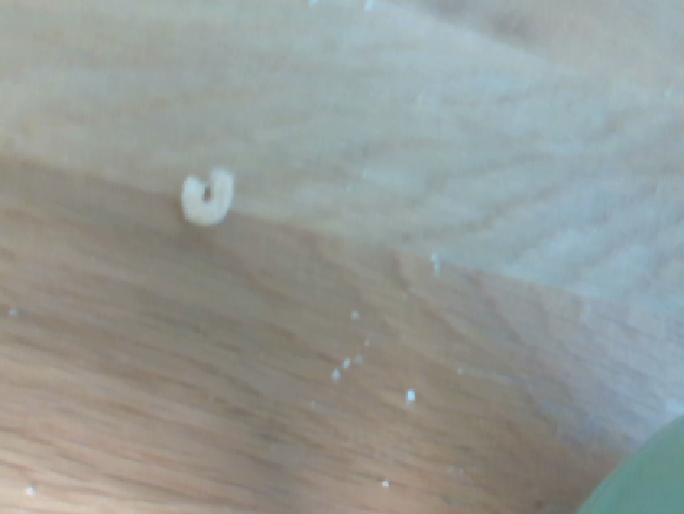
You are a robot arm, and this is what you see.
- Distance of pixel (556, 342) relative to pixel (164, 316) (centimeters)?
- 7.7 centimeters
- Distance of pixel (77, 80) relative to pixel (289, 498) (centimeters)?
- 7.4 centimeters
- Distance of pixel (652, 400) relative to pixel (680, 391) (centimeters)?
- 0.8 centimeters
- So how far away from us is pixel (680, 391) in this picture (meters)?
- 0.181 meters
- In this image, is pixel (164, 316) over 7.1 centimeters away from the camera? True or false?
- true
